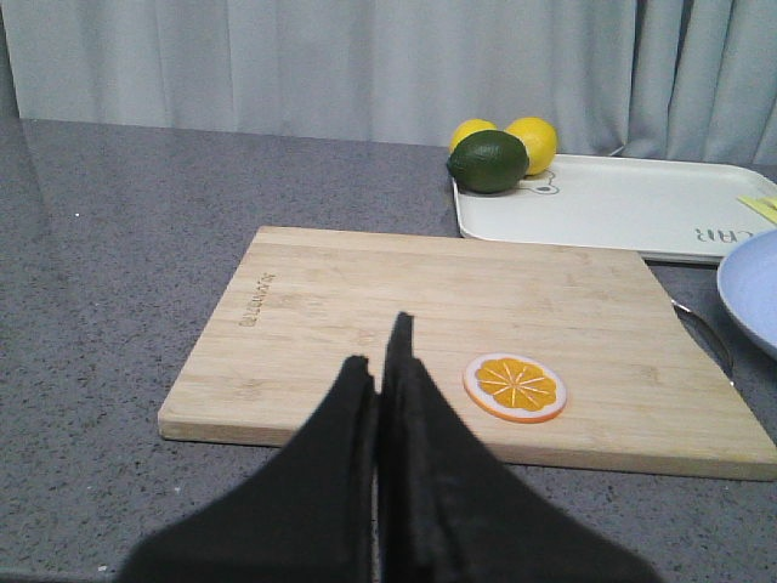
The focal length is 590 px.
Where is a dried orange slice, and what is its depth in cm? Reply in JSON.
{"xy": [511, 385], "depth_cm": 34.6}
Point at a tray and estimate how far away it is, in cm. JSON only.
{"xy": [670, 211], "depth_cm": 63.5}
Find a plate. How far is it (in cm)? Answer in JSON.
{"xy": [748, 267], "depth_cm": 47.3}
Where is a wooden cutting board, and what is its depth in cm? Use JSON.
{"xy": [313, 298], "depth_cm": 42.4}
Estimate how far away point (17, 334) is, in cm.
39.6
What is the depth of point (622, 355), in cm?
38.5
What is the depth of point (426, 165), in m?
0.74
